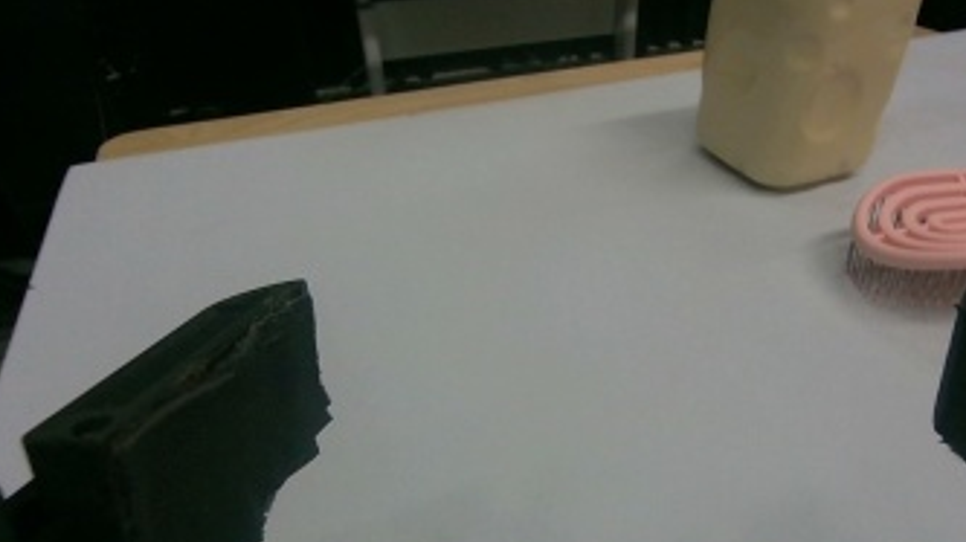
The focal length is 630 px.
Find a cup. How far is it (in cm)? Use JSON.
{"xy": [813, 7], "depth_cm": 28.6}
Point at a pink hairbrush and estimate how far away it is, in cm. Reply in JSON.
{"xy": [955, 230], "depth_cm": 26.5}
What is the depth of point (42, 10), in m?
1.084
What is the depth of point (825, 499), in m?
0.194
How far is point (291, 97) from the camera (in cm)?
156.3
